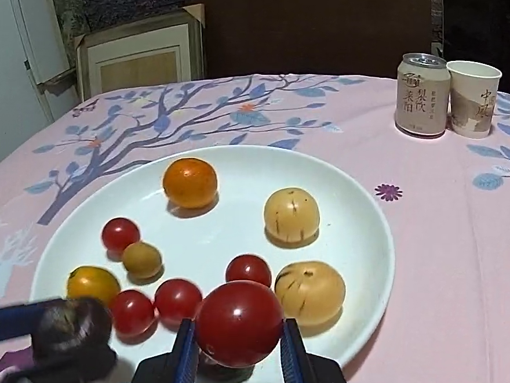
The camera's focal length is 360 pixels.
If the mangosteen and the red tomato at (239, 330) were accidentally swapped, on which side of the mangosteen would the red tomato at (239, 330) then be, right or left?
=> left
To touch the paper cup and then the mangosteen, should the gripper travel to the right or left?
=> left
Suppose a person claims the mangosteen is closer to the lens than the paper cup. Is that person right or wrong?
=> right
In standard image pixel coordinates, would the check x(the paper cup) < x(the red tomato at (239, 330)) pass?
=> no
